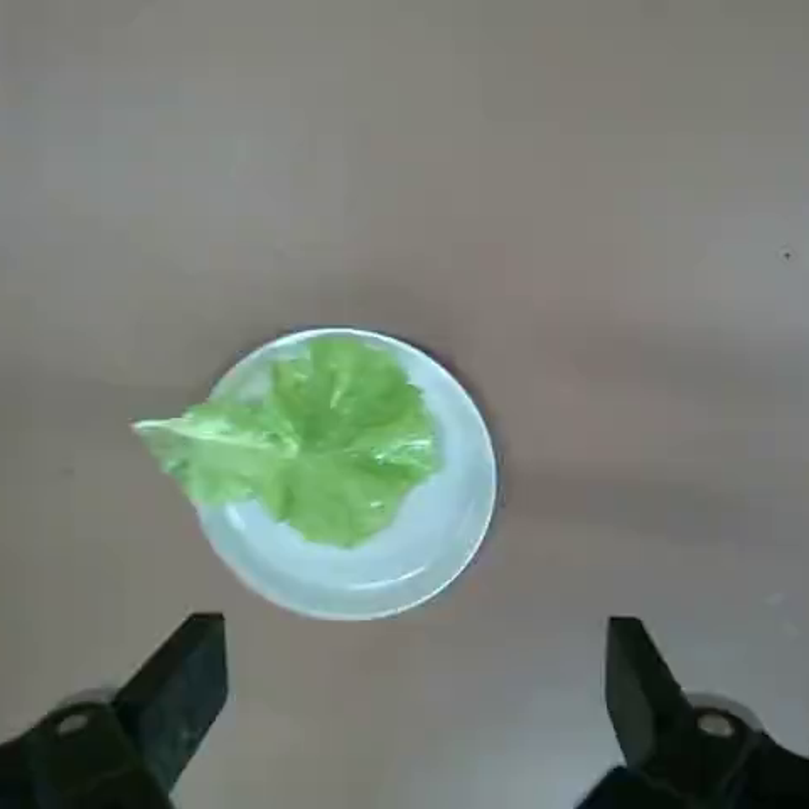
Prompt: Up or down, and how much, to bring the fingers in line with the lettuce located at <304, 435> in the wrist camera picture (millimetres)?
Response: 7 millimeters up

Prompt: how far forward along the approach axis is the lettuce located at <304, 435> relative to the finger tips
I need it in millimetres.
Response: About 242 millimeters

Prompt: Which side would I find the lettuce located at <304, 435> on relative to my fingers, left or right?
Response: Left

